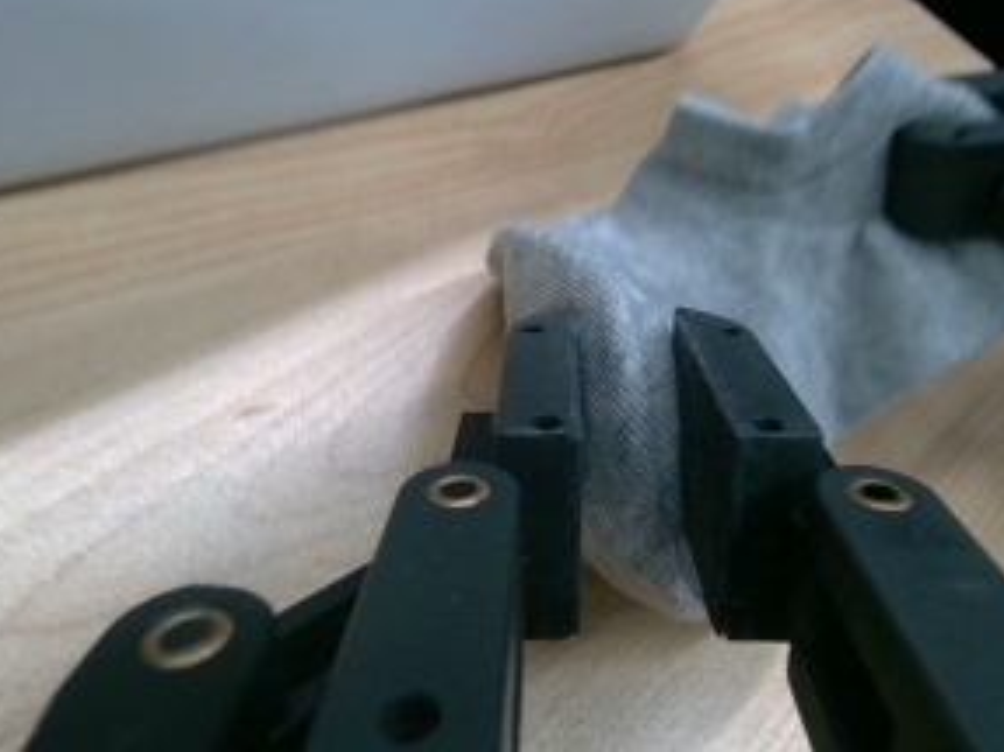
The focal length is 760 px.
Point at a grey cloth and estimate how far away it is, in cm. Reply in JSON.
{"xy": [743, 236], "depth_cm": 15.0}
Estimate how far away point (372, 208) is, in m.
0.16
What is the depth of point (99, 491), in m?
0.11
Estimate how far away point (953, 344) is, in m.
0.14
